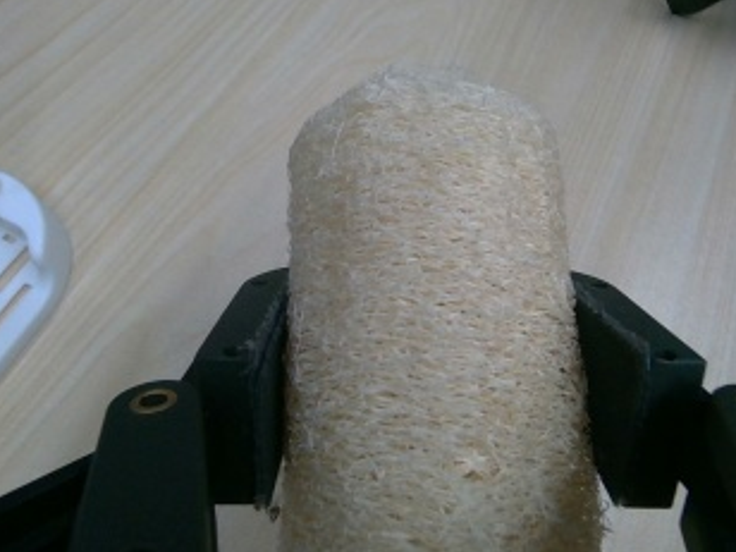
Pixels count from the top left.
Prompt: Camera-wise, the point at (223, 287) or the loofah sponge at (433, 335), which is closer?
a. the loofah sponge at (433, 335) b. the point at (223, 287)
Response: a

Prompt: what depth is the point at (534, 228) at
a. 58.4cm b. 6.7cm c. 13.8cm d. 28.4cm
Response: b

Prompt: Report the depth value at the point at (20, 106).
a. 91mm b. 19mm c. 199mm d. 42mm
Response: c

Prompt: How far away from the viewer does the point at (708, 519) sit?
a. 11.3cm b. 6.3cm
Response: b

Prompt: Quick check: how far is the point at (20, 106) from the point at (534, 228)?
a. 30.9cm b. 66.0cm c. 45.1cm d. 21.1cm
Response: d

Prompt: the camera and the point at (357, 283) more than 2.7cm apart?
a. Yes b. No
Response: a

